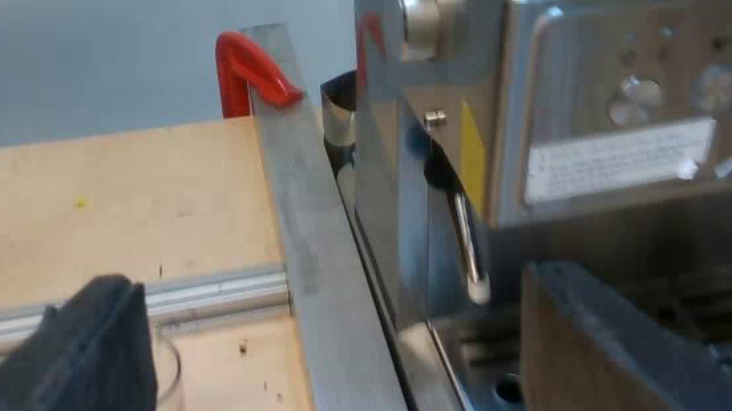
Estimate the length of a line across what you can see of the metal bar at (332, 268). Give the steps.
Physical size ≈ 4.9 cm
Edges: (289, 281), (359, 260)
Apparent size = √((359 − 289)² + (281 − 260)²) = 73 px
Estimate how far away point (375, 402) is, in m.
0.45
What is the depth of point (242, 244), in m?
0.63
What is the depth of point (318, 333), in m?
0.49
